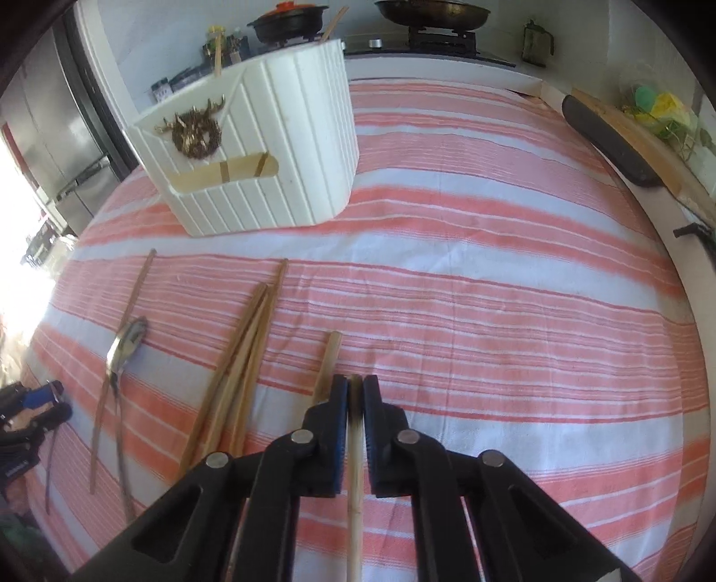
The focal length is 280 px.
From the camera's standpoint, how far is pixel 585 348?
0.397 feet

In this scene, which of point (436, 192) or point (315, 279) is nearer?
point (315, 279)

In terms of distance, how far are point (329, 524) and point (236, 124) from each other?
8.50 inches

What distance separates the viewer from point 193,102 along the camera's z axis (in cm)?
10.5

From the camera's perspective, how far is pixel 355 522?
0.099 meters

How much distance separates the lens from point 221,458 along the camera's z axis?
60 millimetres

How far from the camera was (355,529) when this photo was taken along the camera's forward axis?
0.097m

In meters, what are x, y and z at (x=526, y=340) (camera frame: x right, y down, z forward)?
(0.097, 0.017, 0.131)

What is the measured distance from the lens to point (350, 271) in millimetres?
170

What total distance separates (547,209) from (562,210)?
1.8 centimetres

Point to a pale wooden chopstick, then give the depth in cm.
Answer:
(356, 475), 10.8 cm

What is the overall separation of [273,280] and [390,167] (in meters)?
0.145

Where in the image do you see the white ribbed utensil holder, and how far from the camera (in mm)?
(268, 156), 143 mm

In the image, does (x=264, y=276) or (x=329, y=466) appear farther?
(x=264, y=276)

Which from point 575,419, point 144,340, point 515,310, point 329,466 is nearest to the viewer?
point 329,466

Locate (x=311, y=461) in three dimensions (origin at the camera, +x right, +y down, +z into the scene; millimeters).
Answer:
(-11, 41, 66)

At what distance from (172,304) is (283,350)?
0.353 feet

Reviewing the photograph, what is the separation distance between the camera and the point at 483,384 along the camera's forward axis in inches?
4.89

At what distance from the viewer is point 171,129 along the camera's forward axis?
0.118 m
